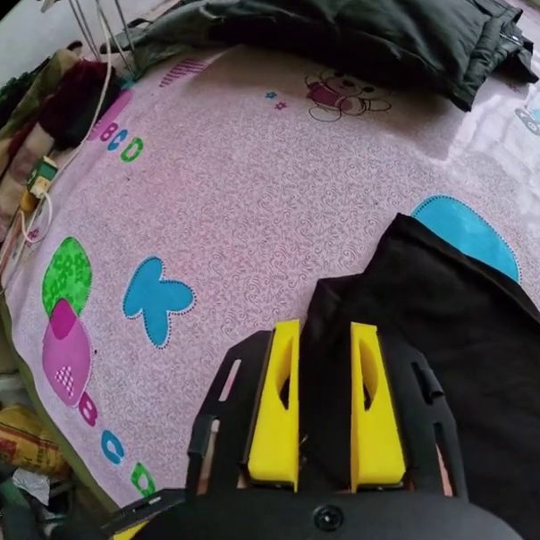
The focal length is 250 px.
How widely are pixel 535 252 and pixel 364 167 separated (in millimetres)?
259

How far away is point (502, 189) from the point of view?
0.800 feet

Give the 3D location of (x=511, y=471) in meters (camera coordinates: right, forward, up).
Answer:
(0.281, 0.134, -0.227)

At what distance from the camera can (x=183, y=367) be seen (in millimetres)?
295

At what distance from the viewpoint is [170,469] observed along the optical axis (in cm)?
26.6

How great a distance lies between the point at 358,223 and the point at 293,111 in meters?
0.213

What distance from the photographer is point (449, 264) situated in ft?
0.751

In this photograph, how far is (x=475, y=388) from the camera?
0.187 metres

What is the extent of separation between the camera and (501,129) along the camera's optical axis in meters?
0.264

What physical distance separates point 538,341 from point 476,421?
5.17 inches

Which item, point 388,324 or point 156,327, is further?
point 156,327

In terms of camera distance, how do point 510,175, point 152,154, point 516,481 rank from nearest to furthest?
1. point 516,481
2. point 510,175
3. point 152,154

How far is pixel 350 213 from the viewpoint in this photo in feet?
0.944

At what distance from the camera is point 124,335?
1.084 ft

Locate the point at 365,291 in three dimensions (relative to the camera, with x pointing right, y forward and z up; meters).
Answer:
(0.097, 0.245, -0.020)

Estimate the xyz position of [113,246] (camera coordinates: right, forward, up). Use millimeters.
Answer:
(-253, 375, 48)

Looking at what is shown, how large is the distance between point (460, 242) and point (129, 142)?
585 millimetres

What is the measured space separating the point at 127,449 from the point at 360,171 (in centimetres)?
51.3

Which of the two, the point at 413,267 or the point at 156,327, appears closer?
the point at 413,267

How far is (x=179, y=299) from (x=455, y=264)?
1.096 feet

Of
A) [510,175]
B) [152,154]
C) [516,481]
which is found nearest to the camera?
[516,481]

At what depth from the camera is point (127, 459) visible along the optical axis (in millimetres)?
286

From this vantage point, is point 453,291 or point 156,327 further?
point 156,327
